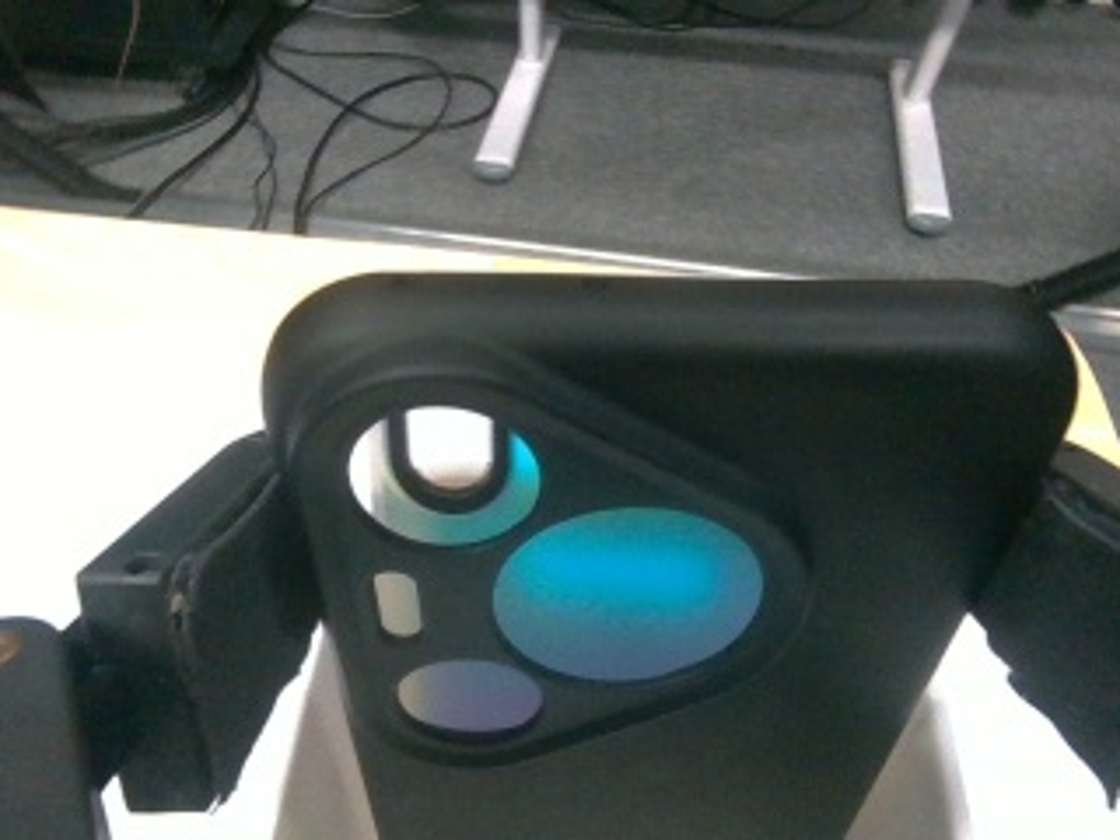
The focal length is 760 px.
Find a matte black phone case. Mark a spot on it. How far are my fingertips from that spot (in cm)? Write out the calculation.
Where the fingertips would meet: at (622, 462), depth: about 11.2 cm
Matte black phone case: at (663, 526), depth: about 7.8 cm
Forward = object depth - fingertip depth = 7.8 - 11.2 = -3.4 cm
Right of the fingertips: about 0.2 cm
Down from the fingertips: about 0.5 cm
Total distance = sqrt(forward^2 + right^2 + down^2) = sqrt((-3.4)^2 + 0.2^2 + 0.5^2) = 3.4 cm
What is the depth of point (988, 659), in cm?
21.8
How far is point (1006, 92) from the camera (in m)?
1.53
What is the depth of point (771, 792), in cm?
10.6
